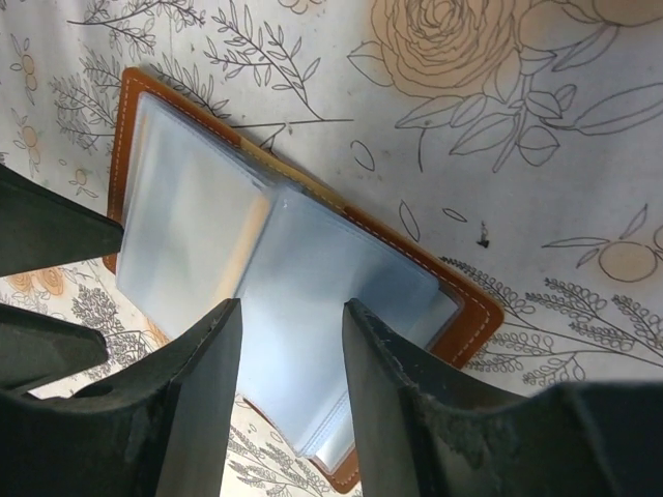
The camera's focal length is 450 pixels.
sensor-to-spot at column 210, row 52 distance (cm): 15
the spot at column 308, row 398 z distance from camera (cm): 17
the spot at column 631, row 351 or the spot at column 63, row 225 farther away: spot at column 63, row 225
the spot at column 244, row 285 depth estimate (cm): 16
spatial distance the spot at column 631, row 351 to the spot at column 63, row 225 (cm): 20
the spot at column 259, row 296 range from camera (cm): 16
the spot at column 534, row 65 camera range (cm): 11
